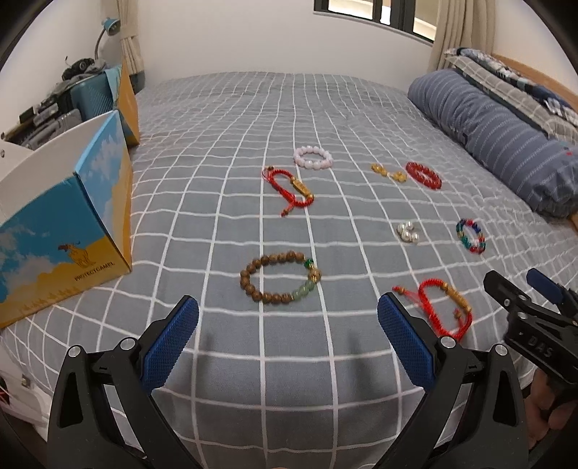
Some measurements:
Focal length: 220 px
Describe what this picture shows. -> Black gripper parts reach over a grey checked bedcover with small bracelet-like loops spread across it, while a box stands on the left and a hand is visible on the right.
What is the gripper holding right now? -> Nothing
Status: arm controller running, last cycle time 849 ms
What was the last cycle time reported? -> 849 ms
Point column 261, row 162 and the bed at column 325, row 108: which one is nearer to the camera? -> Point column 261, row 162.
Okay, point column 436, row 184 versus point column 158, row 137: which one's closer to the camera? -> Point column 436, row 184.
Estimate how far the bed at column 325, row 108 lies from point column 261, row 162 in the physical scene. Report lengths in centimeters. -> 47.5 centimetres.
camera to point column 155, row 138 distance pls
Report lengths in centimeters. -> 43.1 centimetres.
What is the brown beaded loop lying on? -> The brown beaded loop is on the grey checked bedcover.
